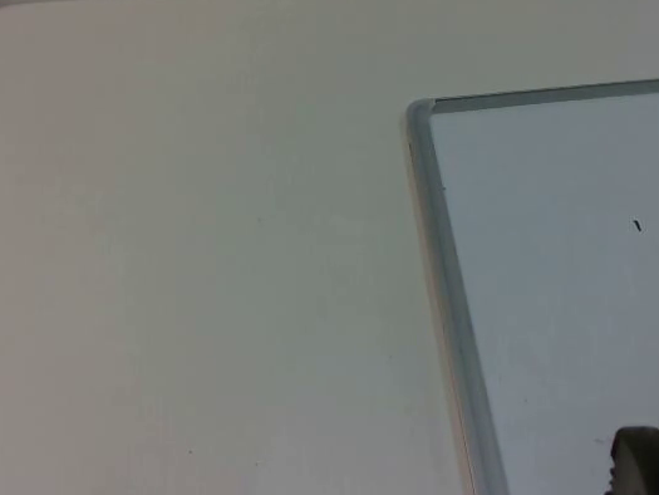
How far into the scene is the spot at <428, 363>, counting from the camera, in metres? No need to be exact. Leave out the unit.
0.45
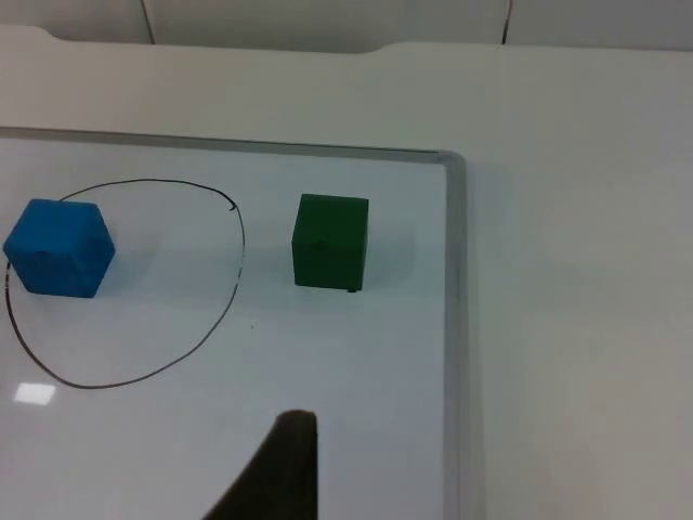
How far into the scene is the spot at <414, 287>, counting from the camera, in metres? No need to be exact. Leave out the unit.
0.49
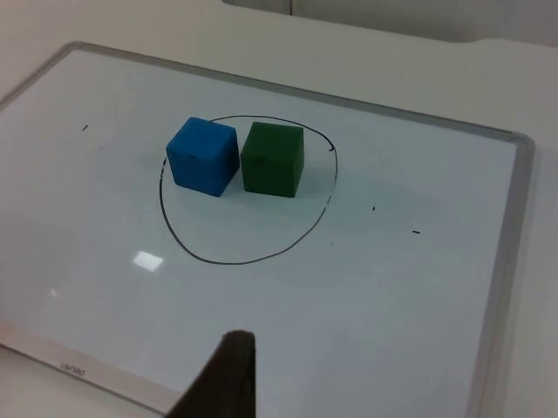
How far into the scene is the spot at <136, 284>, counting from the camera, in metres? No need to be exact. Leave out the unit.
0.45
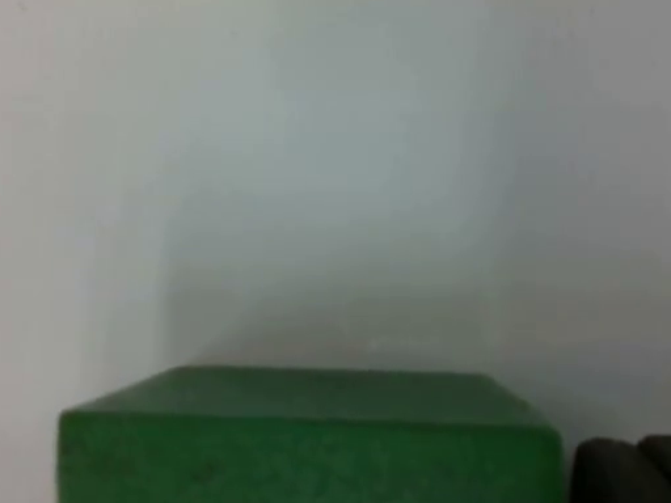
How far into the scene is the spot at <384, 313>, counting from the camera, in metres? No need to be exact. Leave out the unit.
0.14
